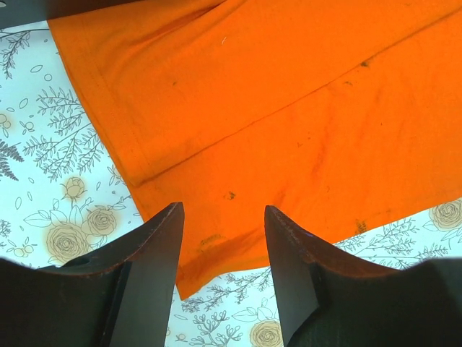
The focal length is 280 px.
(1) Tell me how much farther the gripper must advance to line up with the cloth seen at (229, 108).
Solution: 115 millimetres
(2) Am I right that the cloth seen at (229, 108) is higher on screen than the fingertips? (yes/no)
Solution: Yes
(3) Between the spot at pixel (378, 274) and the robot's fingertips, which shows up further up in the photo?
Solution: The robot's fingertips
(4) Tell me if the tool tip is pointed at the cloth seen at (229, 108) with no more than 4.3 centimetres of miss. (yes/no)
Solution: Yes
